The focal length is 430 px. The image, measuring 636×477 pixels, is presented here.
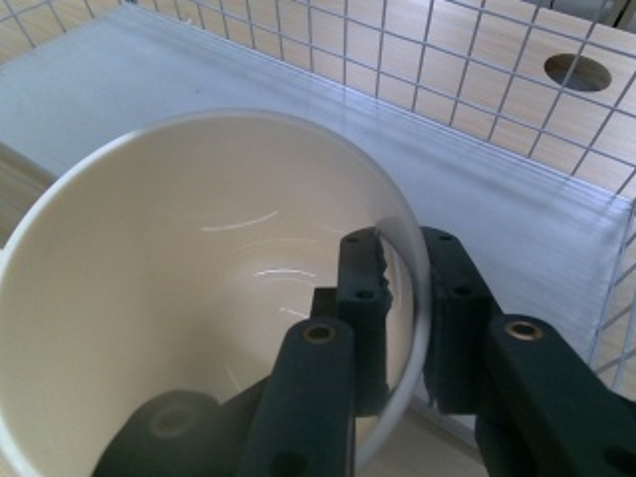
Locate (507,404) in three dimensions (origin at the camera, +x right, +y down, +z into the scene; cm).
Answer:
(2.7, 2.4, 6.0)

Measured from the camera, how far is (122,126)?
0.883ft

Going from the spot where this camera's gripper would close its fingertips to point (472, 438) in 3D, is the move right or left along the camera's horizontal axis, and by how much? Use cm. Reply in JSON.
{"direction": "right", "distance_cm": 4.0}

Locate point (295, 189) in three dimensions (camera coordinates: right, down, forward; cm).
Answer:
(-0.8, -1.7, 15.6)

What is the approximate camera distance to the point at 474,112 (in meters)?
0.283

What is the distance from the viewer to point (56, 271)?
0.372 ft

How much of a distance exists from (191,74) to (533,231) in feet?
0.782

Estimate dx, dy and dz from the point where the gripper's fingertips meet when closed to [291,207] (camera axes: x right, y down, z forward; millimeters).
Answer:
(-29, -18, 54)

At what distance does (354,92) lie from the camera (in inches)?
11.09

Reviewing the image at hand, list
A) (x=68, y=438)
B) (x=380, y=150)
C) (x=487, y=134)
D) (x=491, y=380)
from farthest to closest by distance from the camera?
(x=487, y=134) → (x=380, y=150) → (x=68, y=438) → (x=491, y=380)

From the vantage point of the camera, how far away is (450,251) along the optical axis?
0.092m

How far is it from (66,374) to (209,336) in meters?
0.072

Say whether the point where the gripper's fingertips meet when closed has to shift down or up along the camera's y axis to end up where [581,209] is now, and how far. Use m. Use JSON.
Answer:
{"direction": "up", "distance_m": 0.022}

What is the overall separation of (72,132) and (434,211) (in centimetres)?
21.5

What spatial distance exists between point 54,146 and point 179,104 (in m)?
0.074

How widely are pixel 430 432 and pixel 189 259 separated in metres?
0.118

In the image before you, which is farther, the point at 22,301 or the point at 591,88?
the point at 591,88

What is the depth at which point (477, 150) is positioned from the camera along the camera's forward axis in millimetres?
244

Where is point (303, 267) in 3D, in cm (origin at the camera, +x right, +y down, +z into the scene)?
(-0.6, 1.2, 18.1)

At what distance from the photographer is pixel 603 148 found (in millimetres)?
263

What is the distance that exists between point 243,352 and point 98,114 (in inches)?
7.55

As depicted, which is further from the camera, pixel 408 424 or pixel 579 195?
pixel 579 195

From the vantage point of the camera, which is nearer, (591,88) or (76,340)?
(76,340)

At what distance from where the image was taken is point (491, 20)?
359 mm

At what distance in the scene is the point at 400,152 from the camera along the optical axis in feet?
0.807

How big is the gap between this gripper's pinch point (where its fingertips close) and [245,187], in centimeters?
7.1

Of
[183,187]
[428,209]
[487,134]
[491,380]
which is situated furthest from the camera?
[487,134]
